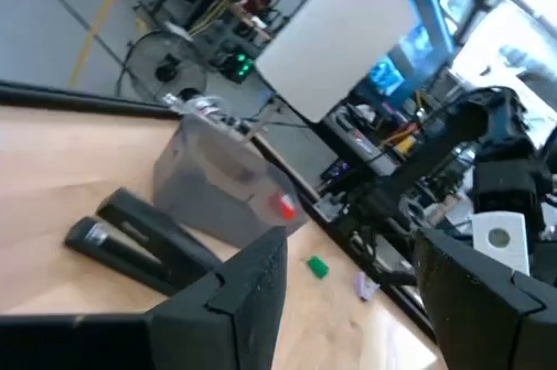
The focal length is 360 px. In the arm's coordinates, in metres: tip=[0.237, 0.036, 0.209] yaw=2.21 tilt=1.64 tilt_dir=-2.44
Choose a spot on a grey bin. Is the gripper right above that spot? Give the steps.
Grey bin: pixel (220, 210)
Spot straight below the gripper: below the image
Error right in the image: about -0.021 m
Error up in the image: about 0.319 m
Image right, in the arm's axes = (cos(yaw), sin(yaw)) = (cos(2.21), sin(2.21)) = (-0.597, 0.803)
Image up, in the arm's axes = (-sin(yaw), cos(yaw)) = (-0.803, -0.597)
Move = error right * image right + error up * image up = -0.021 * (-0.597, 0.803) + 0.319 * (-0.803, -0.597) = (-0.244, -0.207) m
Target = tip + move = (0.237, 0.036) + (-0.244, -0.207) = (-0.007, -0.171) m
Length of the move = sqrt((-0.244)^2 + (-0.207)^2) = 0.320 m
Lined up (within 0.02 m)? 0.320 >= 0.02, so no
